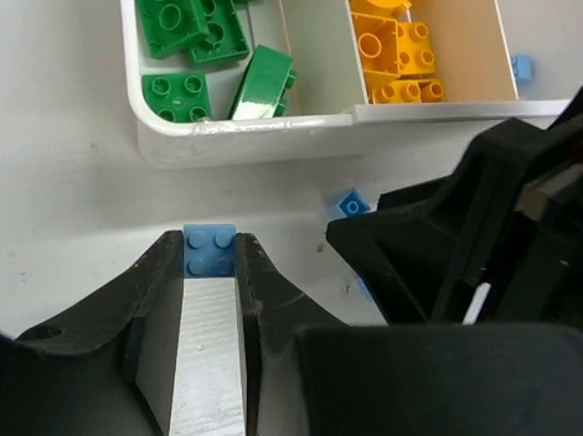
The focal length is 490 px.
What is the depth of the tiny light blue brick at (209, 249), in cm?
14.5
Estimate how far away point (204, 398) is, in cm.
23.4
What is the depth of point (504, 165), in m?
0.131
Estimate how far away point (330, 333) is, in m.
0.034
